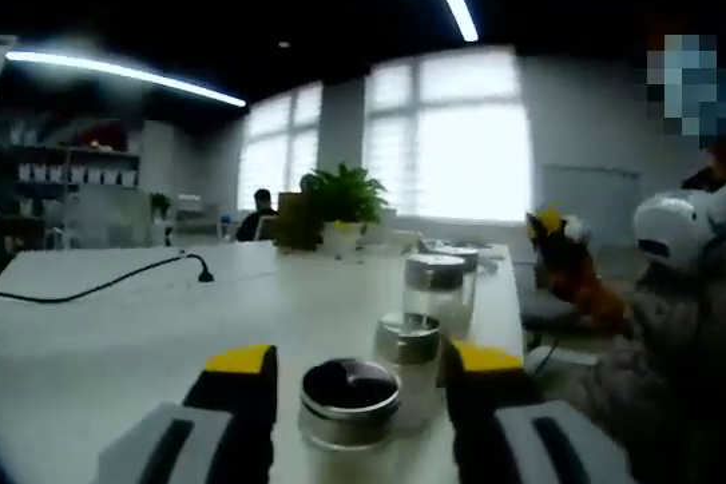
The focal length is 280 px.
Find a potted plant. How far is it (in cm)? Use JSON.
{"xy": [345, 199], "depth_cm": 113.0}
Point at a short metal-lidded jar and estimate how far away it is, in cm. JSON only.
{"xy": [350, 395], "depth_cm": 9.8}
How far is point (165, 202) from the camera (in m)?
2.619
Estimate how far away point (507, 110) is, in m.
2.234
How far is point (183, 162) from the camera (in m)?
4.495
